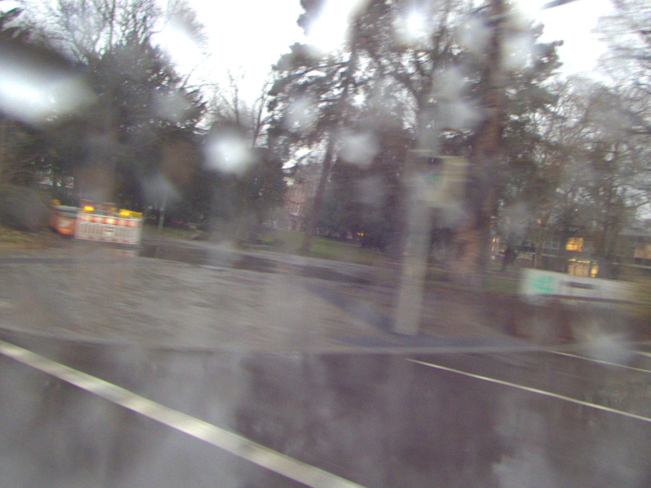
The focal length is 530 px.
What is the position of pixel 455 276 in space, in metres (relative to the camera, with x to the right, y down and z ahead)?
(5.89, 1.42, 23.48)

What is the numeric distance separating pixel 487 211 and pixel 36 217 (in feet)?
56.7

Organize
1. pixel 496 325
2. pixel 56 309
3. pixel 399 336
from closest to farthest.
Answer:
pixel 56 309, pixel 399 336, pixel 496 325

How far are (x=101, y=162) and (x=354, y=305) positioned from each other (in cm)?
3439

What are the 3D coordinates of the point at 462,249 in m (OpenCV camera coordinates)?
(6.14, 0.24, 23.23)

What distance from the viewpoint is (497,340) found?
980 centimetres

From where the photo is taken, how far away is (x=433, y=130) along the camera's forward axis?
9.14 metres

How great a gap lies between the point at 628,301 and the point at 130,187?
41510 mm

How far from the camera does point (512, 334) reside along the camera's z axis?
10.9 m

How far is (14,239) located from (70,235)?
5.42 m

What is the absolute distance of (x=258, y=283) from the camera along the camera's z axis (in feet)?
47.9

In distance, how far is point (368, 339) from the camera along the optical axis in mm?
8642

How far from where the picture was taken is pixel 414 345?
27.5 feet

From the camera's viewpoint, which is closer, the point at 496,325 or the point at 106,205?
the point at 496,325

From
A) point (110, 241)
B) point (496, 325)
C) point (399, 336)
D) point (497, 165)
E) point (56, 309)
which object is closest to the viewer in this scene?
point (56, 309)

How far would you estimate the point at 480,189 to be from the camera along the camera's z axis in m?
22.9

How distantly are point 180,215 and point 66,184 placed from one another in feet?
117

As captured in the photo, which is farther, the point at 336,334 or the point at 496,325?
the point at 496,325

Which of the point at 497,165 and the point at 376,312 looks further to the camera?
the point at 497,165

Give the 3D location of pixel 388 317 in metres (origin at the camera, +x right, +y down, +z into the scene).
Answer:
(1.34, 1.49, 11.05)

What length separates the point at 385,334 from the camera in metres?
9.13

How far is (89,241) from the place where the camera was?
66.1 ft

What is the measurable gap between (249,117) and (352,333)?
2578cm
